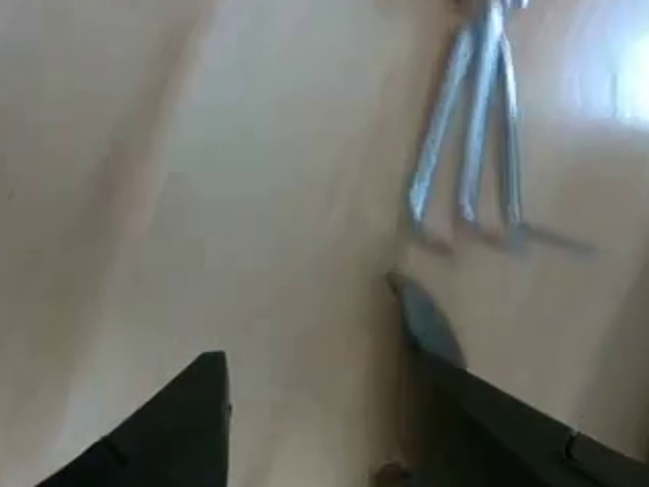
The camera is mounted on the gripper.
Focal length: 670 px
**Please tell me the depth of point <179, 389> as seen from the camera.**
Its depth is about 8.8 centimetres.

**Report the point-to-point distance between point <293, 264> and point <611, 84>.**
Roughly 10.6 centimetres.

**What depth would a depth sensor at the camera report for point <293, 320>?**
About 14.8 centimetres.

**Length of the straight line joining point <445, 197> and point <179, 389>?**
Roughly 9.7 centimetres in a straight line.

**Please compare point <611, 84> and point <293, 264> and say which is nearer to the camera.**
I'd say point <293, 264>.

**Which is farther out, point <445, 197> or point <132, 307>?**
Point <445, 197> is the farther one.

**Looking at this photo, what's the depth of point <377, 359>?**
Roughly 16.1 centimetres.

